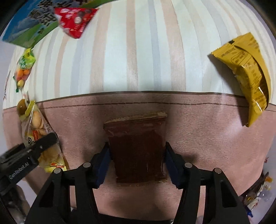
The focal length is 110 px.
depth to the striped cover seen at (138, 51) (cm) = 10.6
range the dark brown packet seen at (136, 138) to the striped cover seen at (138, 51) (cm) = 9.8
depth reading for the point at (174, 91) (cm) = 11.4
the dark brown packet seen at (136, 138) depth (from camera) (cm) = 10.7
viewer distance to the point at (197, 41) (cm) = 9.3
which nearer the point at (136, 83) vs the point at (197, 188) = point at (197, 188)
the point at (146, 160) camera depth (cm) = 11.3
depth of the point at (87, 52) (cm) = 11.0
